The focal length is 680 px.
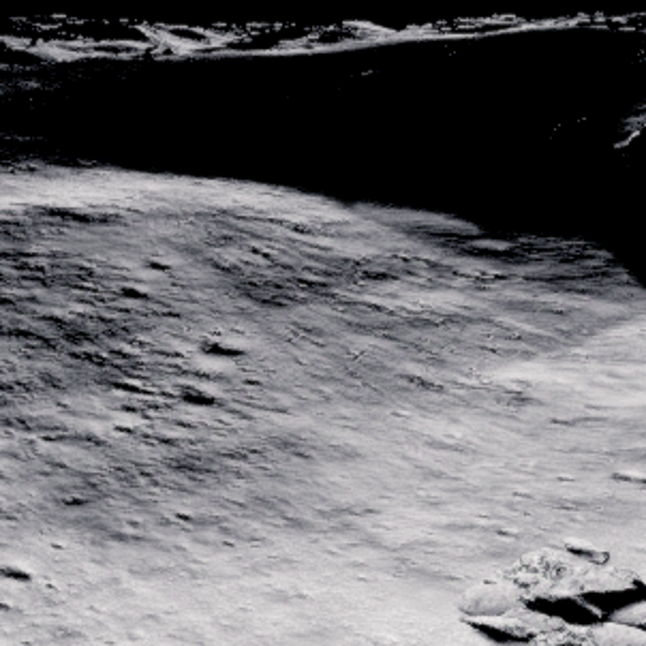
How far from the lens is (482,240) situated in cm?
3453

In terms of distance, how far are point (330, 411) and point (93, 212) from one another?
21.6m

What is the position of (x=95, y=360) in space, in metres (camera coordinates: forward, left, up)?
(20.86, 7.25, -1.18)

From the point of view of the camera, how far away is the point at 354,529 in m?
14.4

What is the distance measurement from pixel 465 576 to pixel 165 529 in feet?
19.0

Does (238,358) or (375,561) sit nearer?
(375,561)

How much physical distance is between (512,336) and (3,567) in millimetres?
18180

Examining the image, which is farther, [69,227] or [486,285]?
[69,227]

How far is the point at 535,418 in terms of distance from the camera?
19.6 metres

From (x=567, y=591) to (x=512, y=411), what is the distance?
835cm

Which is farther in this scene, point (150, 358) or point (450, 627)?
point (150, 358)

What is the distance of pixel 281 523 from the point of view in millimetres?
14580

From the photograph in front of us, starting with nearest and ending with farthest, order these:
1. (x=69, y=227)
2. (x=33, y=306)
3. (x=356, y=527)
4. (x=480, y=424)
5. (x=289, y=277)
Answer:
(x=356, y=527) → (x=480, y=424) → (x=33, y=306) → (x=289, y=277) → (x=69, y=227)

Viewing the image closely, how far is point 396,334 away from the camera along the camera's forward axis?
2438 cm

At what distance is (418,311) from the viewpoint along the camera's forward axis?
26427 mm

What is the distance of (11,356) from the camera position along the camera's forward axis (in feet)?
67.7

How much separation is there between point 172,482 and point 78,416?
4.03 m

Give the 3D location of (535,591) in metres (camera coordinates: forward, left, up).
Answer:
(12.04, -3.32, -4.31)

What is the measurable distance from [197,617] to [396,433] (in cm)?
834

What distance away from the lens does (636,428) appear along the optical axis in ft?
60.3

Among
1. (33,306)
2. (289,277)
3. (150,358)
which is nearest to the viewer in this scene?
(150,358)

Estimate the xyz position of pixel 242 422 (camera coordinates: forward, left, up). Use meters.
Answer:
(18.41, 2.24, -2.65)

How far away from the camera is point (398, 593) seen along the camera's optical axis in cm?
1221
